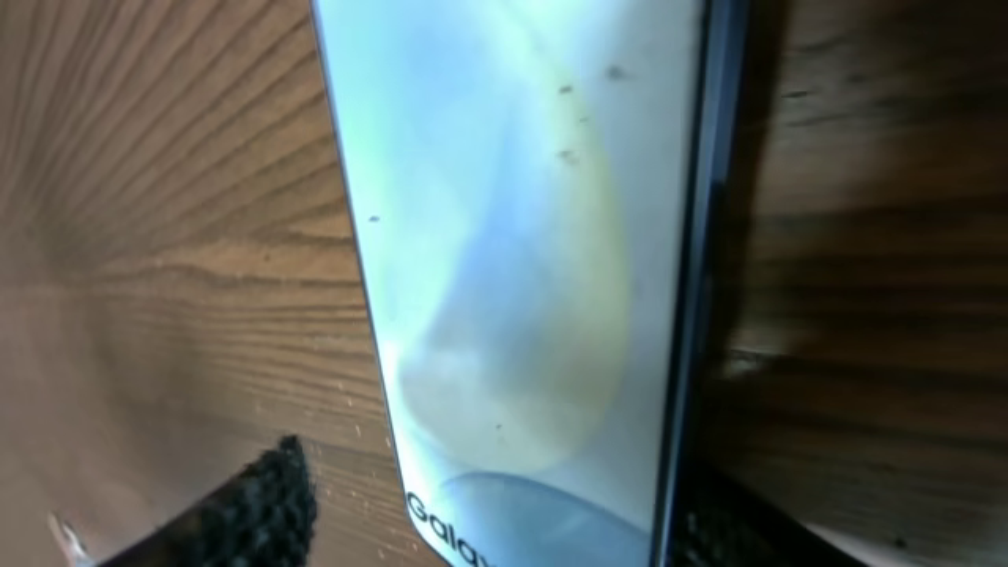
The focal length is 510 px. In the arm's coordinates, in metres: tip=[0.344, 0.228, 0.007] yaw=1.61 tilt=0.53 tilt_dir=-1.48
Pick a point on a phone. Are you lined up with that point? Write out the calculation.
Phone: pixel (533, 112)
Going straight down, the gripper lands at: (509, 454)
Gap right in the image ≈ 0.002 m
Gap up in the image ≈ 0.062 m
Image right, in the arm's axes = (cos(yaw), sin(yaw)) = (cos(1.61), sin(1.61)) = (-0.039, 0.999)
Image up, in the arm's axes = (-sin(yaw), cos(yaw)) = (-0.999, -0.039)
Move = gap right × image right + gap up × image up = 0.002 × (-0.039, 0.999) + 0.062 × (-0.999, -0.039) = (-0.062, 0.000) m
Target = tip + move = (0.344, 0.228) + (-0.062, 0.000) = (0.282, 0.228) m
Distance to move = √((-0.062)² + 0.000²) = 0.062 m
Lined up (within 0.02 m)? 0.062 ≥ 0.02, so no
